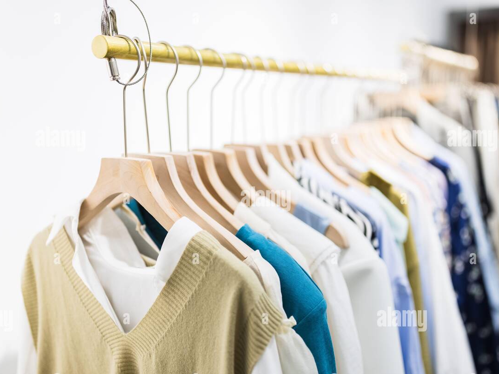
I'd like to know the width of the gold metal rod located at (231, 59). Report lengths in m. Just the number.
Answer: 0.03
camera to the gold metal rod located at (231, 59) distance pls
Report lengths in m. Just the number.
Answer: 1.93
